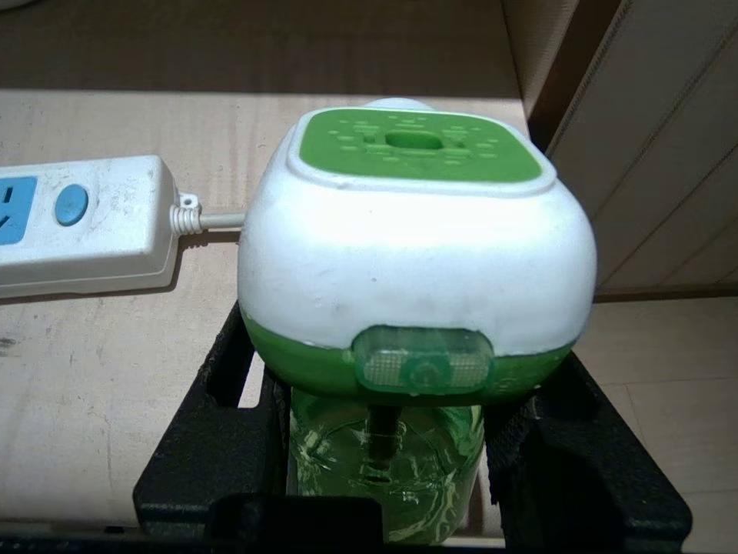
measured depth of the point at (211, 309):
8in
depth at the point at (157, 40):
12in
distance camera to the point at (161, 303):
8in
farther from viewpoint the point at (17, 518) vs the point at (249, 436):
the point at (17, 518)
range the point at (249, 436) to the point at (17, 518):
6in
